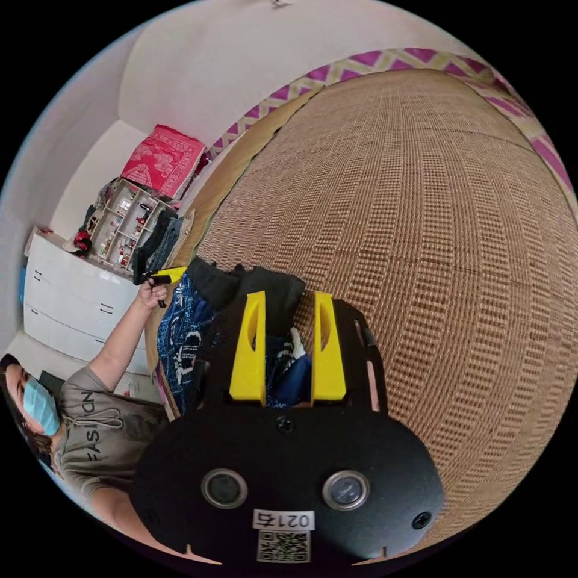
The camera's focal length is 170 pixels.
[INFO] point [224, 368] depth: 67 mm.
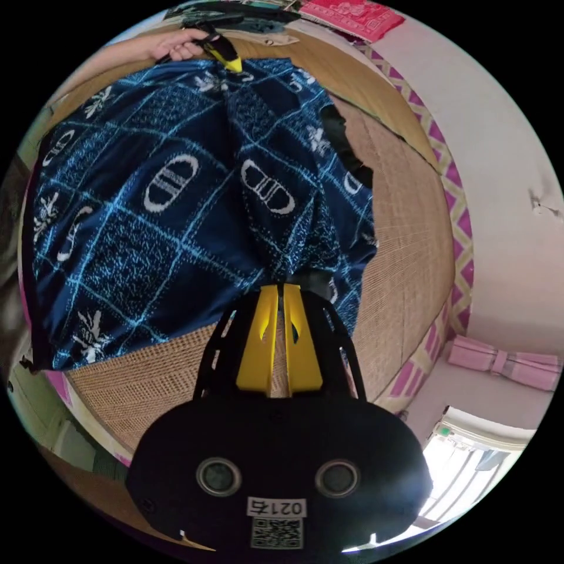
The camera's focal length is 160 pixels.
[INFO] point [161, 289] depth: 168 mm.
